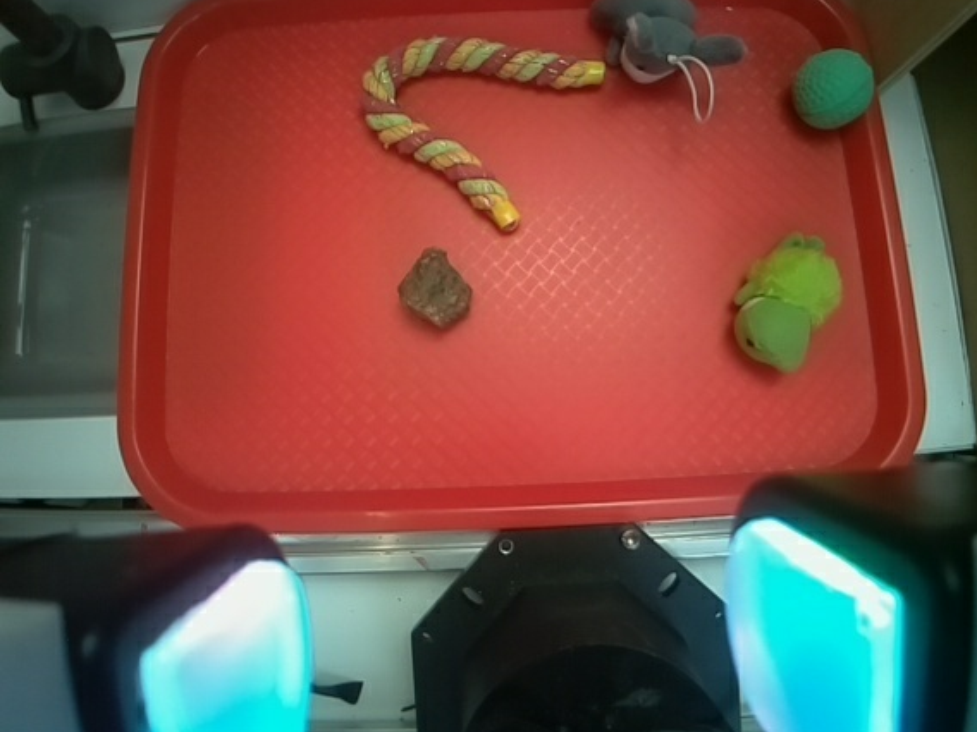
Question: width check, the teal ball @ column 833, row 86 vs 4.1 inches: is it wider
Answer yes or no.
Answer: No.

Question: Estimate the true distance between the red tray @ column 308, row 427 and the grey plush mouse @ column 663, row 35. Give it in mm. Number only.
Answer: 265

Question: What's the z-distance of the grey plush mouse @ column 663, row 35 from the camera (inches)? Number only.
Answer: 10.8

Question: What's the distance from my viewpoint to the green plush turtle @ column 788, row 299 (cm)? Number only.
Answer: 27.2

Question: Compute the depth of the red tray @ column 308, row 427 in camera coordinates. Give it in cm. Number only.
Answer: 28.8

